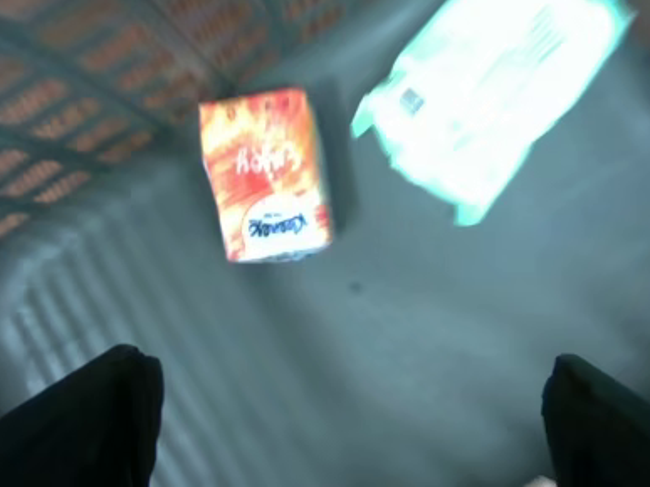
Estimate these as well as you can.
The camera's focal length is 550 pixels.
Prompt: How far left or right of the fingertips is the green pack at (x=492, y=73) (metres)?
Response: right by 0.067 metres

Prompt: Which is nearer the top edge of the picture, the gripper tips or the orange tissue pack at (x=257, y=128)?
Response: the orange tissue pack at (x=257, y=128)

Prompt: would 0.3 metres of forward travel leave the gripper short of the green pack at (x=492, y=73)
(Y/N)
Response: N

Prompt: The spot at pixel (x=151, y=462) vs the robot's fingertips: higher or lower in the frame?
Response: lower

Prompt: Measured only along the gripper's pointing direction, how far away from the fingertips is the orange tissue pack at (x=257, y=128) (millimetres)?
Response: around 166 millimetres

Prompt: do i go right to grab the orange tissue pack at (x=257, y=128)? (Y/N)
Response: N

